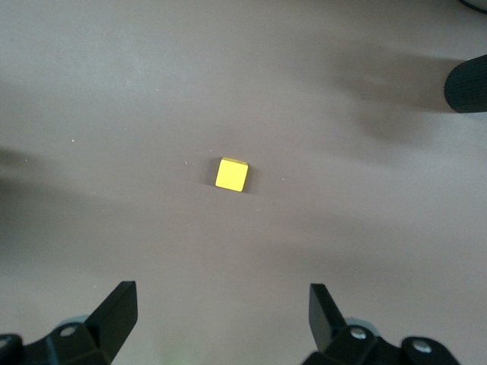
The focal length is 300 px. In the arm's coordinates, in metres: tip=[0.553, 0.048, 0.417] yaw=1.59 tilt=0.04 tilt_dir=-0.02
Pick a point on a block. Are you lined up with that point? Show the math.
Block: at (230, 174)
Spot straight below the gripper: (237, 185)
Offset right in the picture ≈ -0.013 m
Offset up in the picture ≈ 0.020 m
Picture right, in the arm's axes = (cos(yaw), sin(yaw)) = (cos(1.59), sin(1.59)) = (-0.019, 1.000)
Picture up, in the arm's axes = (-sin(yaw), cos(yaw)) = (-1.000, -0.019)
Move = offset right × picture right + offset up × picture up = -0.013 × (-0.019, 1.000) + 0.020 × (-1.000, -0.019) = (-0.020, -0.013) m
Goal = tip + move = (0.553, 0.048) + (-0.020, -0.013) = (0.533, 0.035) m
Length of the move = √((-0.020)² + (-0.013)²) = 0.024 m
Lined up (within 0.02 m)? 0.024 ≥ 0.02, so no
